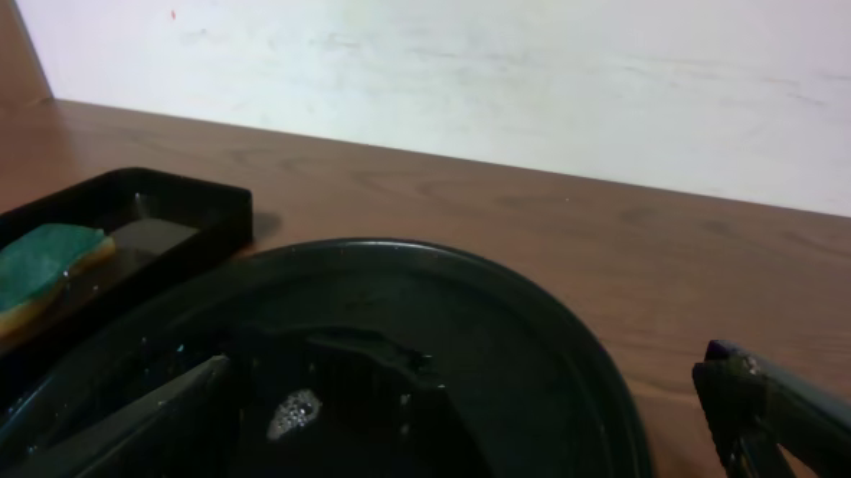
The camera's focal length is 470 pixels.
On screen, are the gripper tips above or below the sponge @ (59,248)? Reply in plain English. In the image, the gripper tips are below the sponge @ (59,248).
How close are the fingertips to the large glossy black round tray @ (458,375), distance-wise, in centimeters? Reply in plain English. roughly 23.1 centimetres
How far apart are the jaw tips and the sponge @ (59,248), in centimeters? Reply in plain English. The sponge @ (59,248) is 44.4 centimetres away.
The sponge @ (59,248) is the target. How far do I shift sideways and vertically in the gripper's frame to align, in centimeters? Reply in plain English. You'd move 33.5 centimetres left and 11.4 centimetres down.
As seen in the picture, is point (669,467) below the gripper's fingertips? Yes.
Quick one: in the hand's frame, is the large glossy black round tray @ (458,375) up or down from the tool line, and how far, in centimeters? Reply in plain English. It's 15.6 centimetres down in the gripper's frame.
